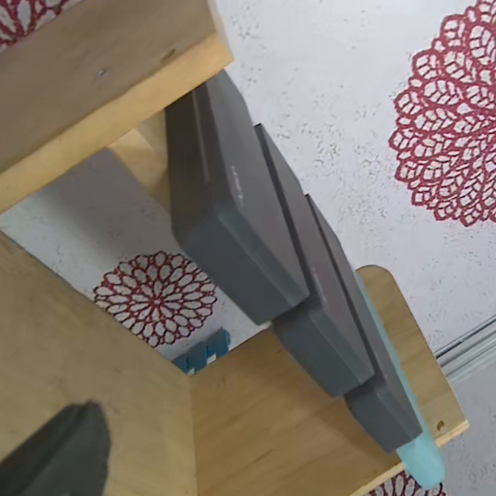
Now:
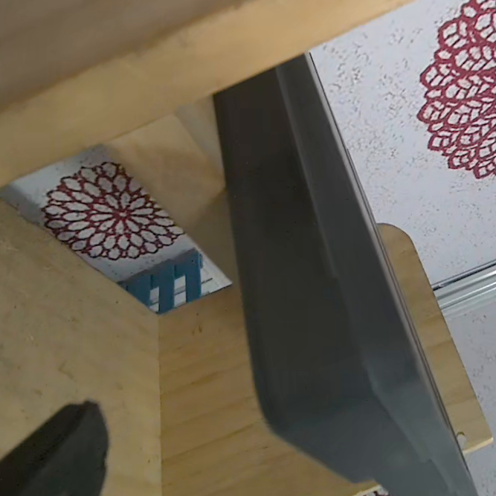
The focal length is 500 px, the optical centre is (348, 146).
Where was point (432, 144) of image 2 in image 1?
[415, 200]
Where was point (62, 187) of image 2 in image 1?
[105, 282]
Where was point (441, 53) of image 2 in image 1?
[401, 120]
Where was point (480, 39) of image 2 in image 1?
[432, 103]
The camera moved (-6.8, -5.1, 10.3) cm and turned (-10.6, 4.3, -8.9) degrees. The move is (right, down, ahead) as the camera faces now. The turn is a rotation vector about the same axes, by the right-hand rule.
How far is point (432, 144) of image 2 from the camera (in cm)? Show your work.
Same point in image 1: (415, 200)
Lens distortion: small
Without the rotation = (415, 200) rotated by (10.6, -4.3, 8.9) degrees = (375, 114)
Parallax in x = 375 - 432 = -57 px
Pixels from centre = 375 - 348 = 27 px
Depth = (focal length * move right - pixels from centre * move ahead) / parallax = (500 * (-6.8) - 27 * 10.3) / (-57) = (-3400 - 278.1) / (-57) = -3678.1 / (-57) = 64.5 cm
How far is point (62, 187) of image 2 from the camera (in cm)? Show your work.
Same point in image 1: (105, 282)
Lens distortion: small, but non-square pixels can throw off triangulation
Estimated depth: about 56.6 cm
